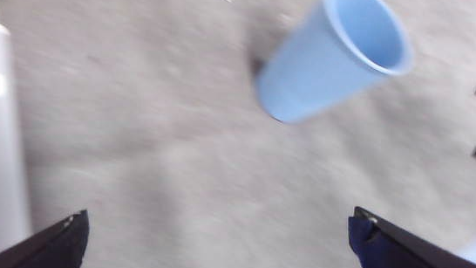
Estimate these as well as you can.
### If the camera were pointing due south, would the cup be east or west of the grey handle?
west

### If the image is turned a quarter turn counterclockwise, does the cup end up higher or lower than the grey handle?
higher

